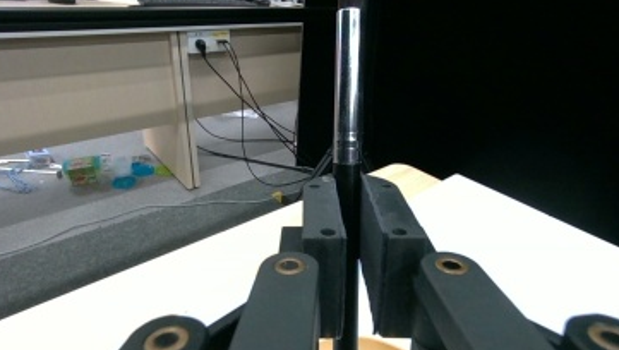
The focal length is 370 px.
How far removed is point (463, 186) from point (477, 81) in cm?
48.5

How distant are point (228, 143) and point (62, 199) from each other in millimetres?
866

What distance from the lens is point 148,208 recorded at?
1588mm

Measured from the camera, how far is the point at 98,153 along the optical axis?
6.432ft

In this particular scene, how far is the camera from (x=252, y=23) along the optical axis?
1.030 meters

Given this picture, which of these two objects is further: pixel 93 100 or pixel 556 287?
pixel 93 100

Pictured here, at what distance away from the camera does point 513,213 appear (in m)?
0.449

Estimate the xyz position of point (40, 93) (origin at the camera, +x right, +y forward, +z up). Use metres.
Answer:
(-0.858, 1.201, 0.259)

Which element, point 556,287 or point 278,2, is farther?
point 278,2

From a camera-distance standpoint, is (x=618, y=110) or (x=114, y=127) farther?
(x=114, y=127)

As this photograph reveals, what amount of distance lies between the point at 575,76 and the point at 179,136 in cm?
140.6

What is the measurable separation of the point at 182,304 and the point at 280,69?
1.514m

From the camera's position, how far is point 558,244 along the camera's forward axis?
0.401 meters

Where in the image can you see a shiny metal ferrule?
[347,86]

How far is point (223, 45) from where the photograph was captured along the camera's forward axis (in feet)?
4.865

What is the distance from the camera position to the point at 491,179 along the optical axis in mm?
913

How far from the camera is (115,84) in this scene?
132.5 cm

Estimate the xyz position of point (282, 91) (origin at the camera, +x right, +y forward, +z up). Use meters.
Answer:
(-0.129, 1.780, 0.394)
